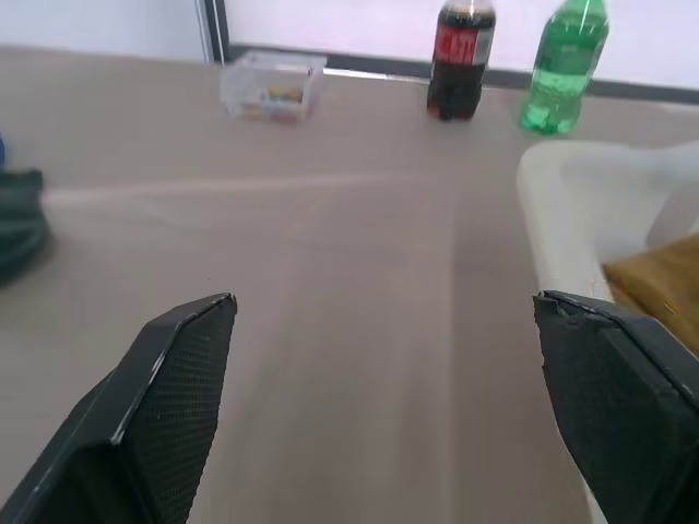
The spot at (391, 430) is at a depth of 20.2 centimeters.
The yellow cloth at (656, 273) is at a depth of 22.1 centimeters.
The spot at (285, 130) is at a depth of 47.6 centimeters.
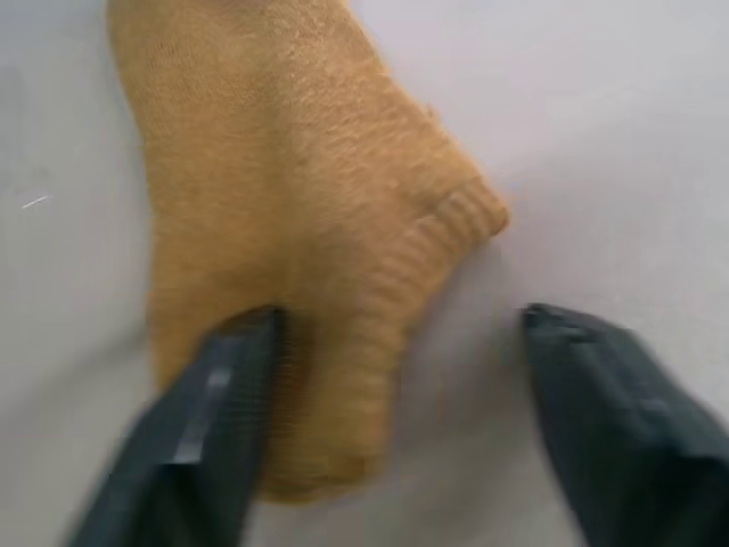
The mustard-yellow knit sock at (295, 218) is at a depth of 10.4 centimeters.
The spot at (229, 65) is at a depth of 12.7 centimeters.
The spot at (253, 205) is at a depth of 11.2 centimeters.
